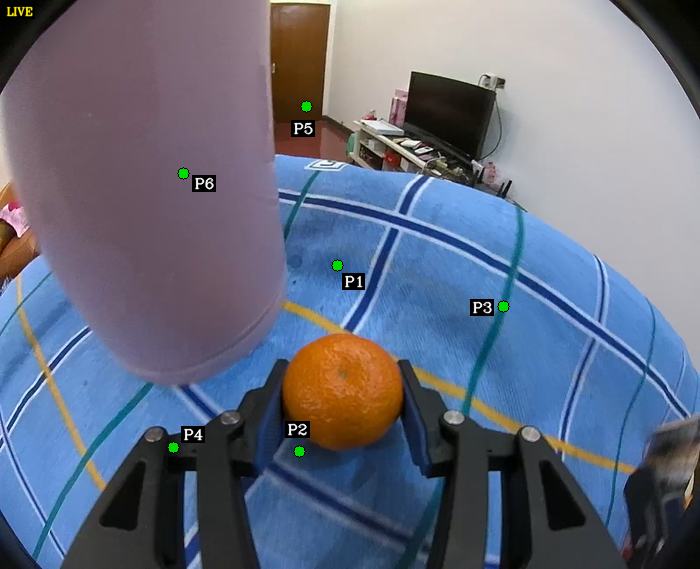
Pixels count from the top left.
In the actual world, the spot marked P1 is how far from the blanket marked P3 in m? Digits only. 0.099
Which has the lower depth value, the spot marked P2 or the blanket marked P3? spot marked P2
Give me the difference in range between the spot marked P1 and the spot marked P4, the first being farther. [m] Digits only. 0.097
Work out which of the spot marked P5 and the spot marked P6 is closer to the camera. spot marked P6
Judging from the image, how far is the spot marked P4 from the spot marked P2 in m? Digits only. 0.055
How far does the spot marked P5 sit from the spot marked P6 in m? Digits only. 4.290
